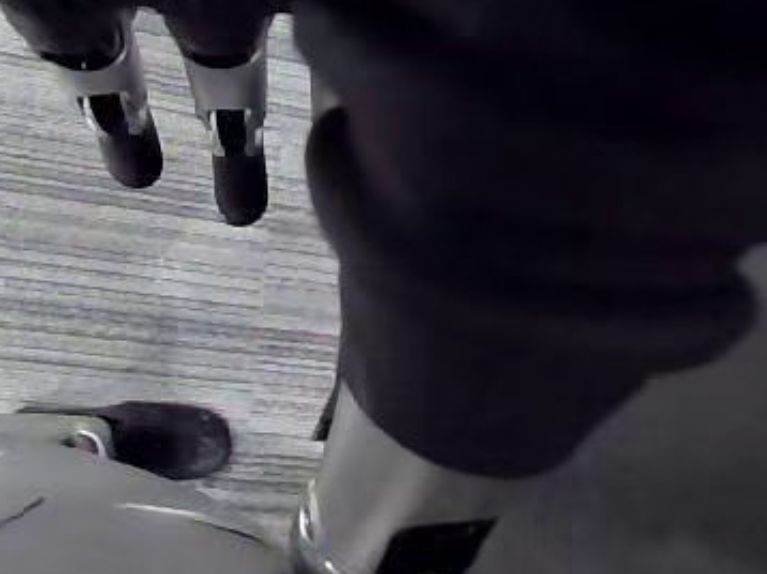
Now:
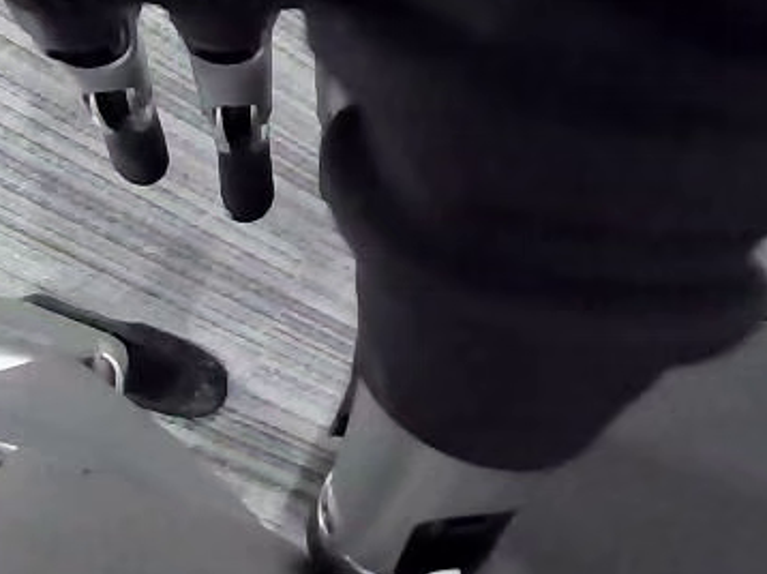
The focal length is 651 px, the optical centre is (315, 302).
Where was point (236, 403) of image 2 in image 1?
[245, 446]
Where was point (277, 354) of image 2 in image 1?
[270, 385]
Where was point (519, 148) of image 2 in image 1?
on the gripper
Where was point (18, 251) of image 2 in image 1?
out of view
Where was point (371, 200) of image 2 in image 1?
on the gripper
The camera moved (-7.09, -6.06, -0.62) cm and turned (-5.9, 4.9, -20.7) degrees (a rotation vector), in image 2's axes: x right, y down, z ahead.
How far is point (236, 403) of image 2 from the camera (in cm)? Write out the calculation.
Same point in image 1: (245, 446)
Lens distortion: small
With the camera's turn undone = (245, 446) rotated by (5.9, -4.9, 20.7) degrees = (156, 336)
Shift in x = 156 − 236 = -80 px
Pixels from centre = 156 − 315 = -159 px
Depth = (focal length × move right − pixels from centre × move ahead) ÷ shift = (651 × (-7.09) − (-159) × (-0.62)) ÷ (-80) = (-4615.59 − 98.58) ÷ (-80) = -4714.17 ÷ (-80) = 58.9 cm
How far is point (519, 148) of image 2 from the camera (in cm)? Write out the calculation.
Same point in image 1: it moves with the camera, so can't triangulate
Estimated depth ≈ 5.4 cm
